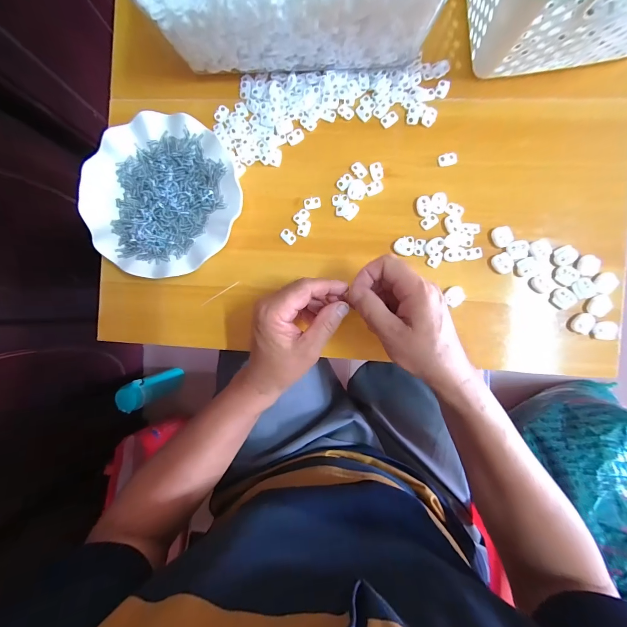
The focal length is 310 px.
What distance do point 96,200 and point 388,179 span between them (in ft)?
1.122

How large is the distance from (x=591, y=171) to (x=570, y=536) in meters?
0.380

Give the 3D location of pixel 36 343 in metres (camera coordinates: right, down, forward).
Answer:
(-0.493, 0.054, 0.527)

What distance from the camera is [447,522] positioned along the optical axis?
403mm

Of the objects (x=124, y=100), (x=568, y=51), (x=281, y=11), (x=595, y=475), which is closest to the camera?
(x=281, y=11)

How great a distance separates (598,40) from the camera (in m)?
0.307

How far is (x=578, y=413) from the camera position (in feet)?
2.110

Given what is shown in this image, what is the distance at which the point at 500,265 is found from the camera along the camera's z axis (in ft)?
1.153

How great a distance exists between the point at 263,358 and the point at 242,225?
18.2 centimetres

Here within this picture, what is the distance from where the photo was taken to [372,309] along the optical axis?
289 millimetres

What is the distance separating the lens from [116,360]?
71.8cm

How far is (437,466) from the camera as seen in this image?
16.81 inches

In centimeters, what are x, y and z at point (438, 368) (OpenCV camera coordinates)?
(10.4, 4.7, 26.7)

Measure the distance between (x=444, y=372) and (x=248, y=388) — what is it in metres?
0.182

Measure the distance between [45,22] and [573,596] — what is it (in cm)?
95.4

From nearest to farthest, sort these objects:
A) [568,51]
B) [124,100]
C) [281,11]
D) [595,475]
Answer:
[281,11] < [568,51] < [124,100] < [595,475]

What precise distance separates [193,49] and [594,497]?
0.883 m

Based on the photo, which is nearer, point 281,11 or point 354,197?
point 281,11

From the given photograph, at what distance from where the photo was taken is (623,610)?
246 millimetres

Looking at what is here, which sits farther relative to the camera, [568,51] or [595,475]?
[595,475]

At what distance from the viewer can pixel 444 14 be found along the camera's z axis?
36.1 centimetres

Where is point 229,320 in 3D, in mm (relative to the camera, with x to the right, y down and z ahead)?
(-103, 9, 371)

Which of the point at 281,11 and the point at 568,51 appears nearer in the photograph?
the point at 281,11
